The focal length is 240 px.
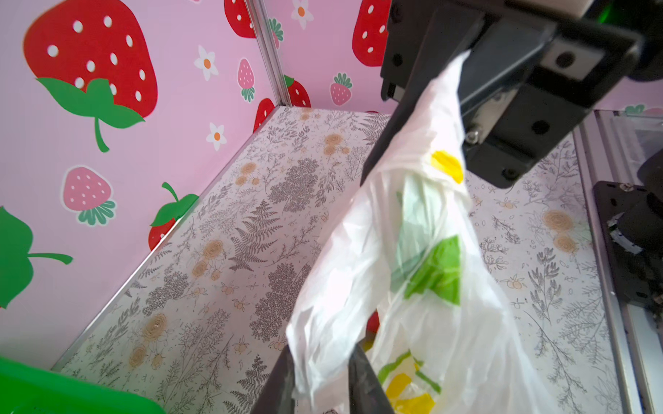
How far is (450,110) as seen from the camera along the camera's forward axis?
83 millimetres

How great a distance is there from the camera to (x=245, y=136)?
69.4 cm

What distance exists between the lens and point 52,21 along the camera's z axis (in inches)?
13.13

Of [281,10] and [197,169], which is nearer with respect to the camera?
[197,169]

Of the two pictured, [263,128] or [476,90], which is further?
[263,128]

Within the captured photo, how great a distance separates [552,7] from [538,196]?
41.7 centimetres

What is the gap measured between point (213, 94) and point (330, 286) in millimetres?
638

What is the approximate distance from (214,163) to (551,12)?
0.639 meters

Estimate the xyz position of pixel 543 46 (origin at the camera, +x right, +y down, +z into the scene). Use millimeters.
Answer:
(80, -56, 97)

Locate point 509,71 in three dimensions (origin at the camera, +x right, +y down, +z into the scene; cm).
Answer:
(6.7, -4.8, 9.7)

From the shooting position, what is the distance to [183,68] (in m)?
0.507

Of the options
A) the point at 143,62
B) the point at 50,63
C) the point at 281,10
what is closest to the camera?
the point at 50,63

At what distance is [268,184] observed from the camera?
54.9 cm

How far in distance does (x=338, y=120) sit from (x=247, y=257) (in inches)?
16.15

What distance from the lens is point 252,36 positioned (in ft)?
2.155

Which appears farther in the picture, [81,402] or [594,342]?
[594,342]

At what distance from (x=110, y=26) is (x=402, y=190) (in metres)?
0.560

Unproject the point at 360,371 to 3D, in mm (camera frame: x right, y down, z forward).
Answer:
(9, 48, 75)

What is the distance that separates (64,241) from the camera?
14.77 inches

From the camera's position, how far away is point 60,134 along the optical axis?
1.170 feet

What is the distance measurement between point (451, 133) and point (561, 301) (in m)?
0.388

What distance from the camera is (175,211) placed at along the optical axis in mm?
540

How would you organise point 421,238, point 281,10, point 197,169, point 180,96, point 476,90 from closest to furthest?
point 421,238, point 476,90, point 180,96, point 197,169, point 281,10
